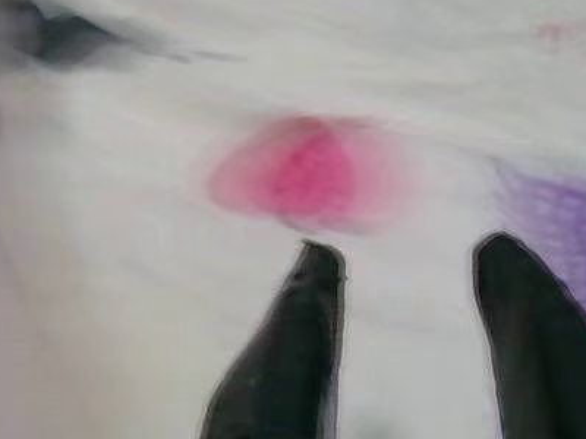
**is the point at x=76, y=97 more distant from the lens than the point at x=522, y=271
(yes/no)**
Yes

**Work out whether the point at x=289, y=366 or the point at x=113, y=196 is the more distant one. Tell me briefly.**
The point at x=113, y=196, it's more distant.

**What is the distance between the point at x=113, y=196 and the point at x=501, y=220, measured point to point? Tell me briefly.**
The distance is about 18.0 centimetres.

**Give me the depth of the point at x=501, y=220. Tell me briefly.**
Its depth is about 27.4 centimetres.

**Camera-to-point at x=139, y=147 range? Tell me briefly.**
About 30.3 centimetres from the camera.

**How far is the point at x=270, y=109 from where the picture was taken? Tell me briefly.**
Maybe 32.0 centimetres.

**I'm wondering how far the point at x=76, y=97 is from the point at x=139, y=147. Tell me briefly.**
Just about 5.1 centimetres.

